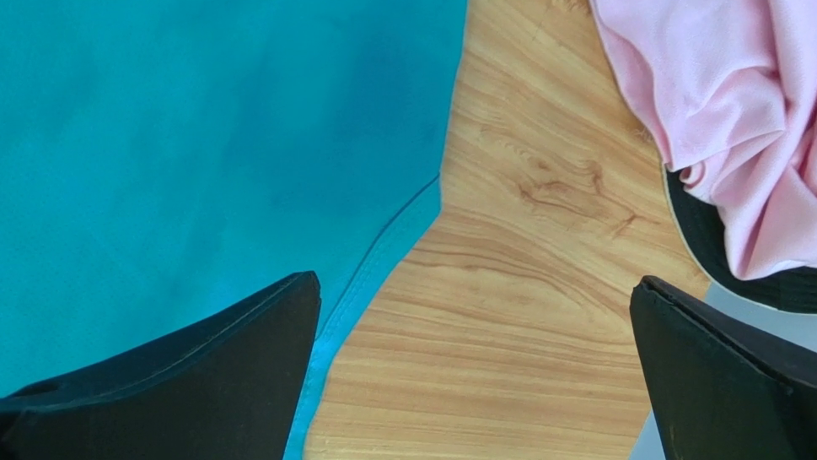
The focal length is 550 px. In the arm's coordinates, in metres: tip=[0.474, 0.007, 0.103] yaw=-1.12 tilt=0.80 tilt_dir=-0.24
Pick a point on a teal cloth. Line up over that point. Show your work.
Teal cloth: pixel (199, 64)
Going straight down, the gripper lands at: (361, 214)
Gap right in the picture ≈ -0.051 m
Gap up in the picture ≈ 0.058 m
Picture right, in the arm's axes = (cos(yaw), sin(yaw)) = (cos(-1.12), sin(-1.12)) = (0.436, -0.900)
Picture up, in the arm's axes = (-sin(yaw), cos(yaw)) = (0.900, 0.436)
Move = gap right × picture right + gap up × picture up = -0.051 × (0.436, -0.900) + 0.058 × (0.900, 0.436) = (0.030, 0.071) m
Goal = tip + move = (0.474, 0.007) + (0.030, 0.071) = (0.504, 0.078) m
Length of the move = √(0.030² + 0.071²) = 0.077 m
Lined up to begin with (within 0.02 m)? 0.077 ≥ 0.02, so no
